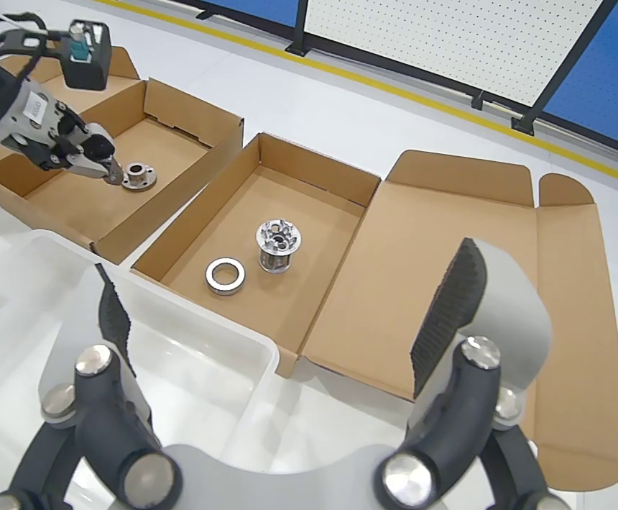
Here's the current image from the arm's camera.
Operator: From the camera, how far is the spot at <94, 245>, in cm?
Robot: 39.1cm
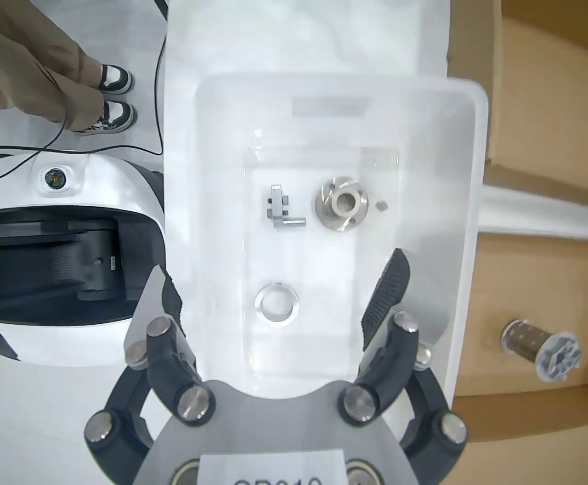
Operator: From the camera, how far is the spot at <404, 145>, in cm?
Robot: 23.5cm
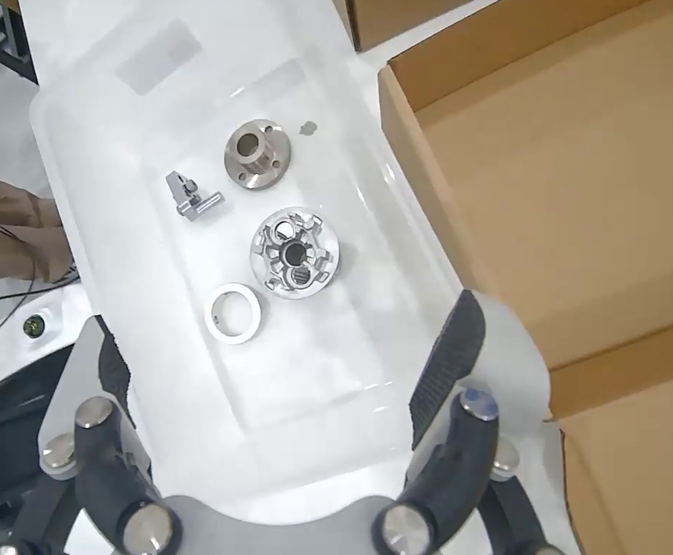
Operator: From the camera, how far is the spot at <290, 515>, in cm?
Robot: 26.2cm
